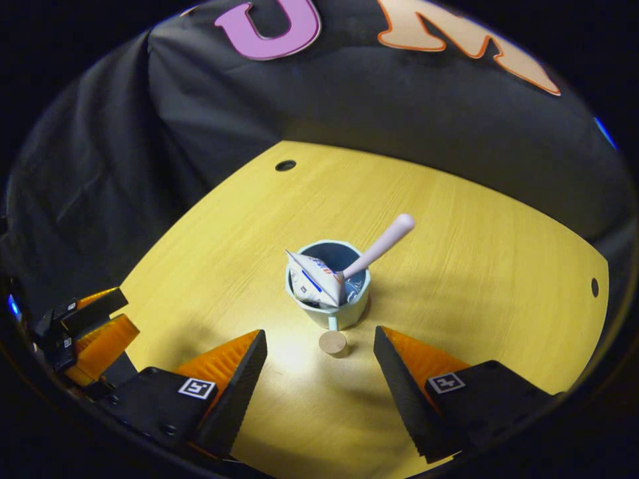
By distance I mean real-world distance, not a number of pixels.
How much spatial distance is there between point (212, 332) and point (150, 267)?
270mm

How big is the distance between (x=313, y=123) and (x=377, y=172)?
0.231 m

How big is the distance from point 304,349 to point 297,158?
0.517 metres

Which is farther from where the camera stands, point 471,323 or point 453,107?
point 453,107

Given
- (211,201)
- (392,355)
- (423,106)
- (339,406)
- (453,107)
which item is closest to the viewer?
(392,355)

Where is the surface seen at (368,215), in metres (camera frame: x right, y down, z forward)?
(0.085, -0.048, 0.362)

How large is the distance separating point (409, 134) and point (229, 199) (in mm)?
446

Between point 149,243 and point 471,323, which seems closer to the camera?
point 471,323

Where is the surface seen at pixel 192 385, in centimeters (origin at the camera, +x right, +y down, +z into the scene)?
(-5.4, 6.9, 5.7)

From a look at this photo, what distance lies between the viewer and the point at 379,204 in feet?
1.233

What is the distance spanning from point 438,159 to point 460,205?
14.4 cm

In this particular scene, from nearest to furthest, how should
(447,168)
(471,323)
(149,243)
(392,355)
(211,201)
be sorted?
(392,355)
(471,323)
(447,168)
(211,201)
(149,243)

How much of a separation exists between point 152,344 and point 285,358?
0.269m

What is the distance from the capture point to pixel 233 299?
300 mm

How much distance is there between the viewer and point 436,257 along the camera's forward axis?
283mm

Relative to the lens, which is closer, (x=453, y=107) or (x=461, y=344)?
(x=461, y=344)

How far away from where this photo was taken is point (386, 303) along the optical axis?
0.840 ft

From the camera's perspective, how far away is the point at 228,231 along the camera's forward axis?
1.315 ft

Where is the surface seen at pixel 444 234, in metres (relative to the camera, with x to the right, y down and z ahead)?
(0.203, -0.011, 0.305)

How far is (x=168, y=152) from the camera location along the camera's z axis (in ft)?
2.070

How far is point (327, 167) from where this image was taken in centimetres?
49.1

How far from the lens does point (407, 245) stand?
30.8cm

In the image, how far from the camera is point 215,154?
69.1 centimetres
